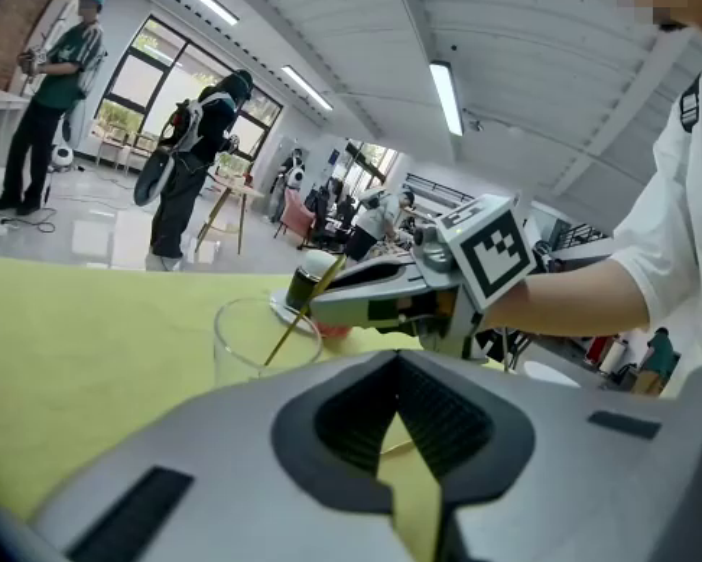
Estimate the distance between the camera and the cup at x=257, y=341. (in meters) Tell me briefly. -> Maybe 0.19 m.
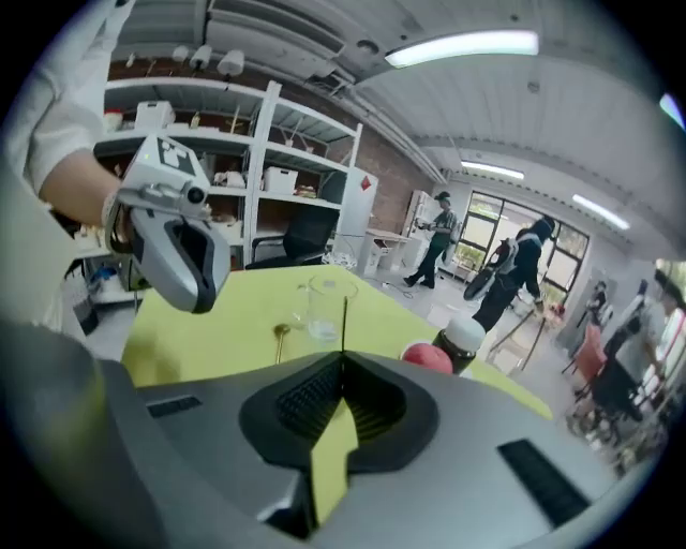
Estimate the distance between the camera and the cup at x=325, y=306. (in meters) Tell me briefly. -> Maybe 0.23 m.
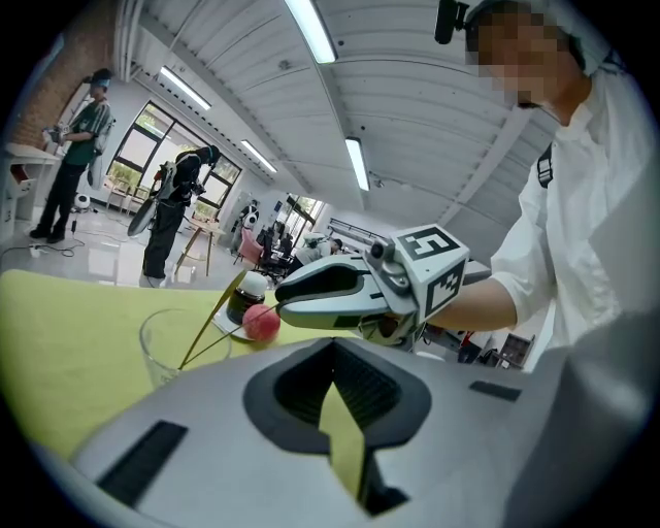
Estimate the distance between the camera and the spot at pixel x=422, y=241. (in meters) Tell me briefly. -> Maybe 0.15 m.
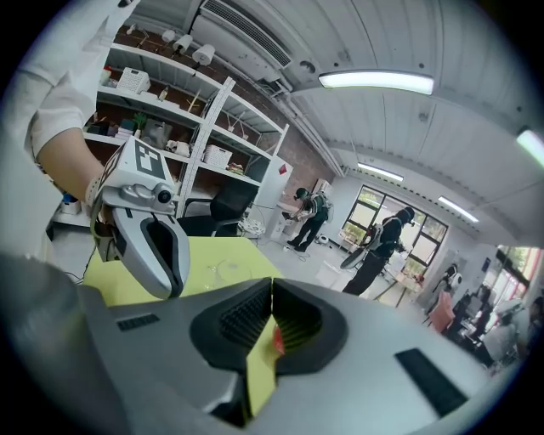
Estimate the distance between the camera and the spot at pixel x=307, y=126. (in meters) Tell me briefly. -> Maybe 2.21 m.
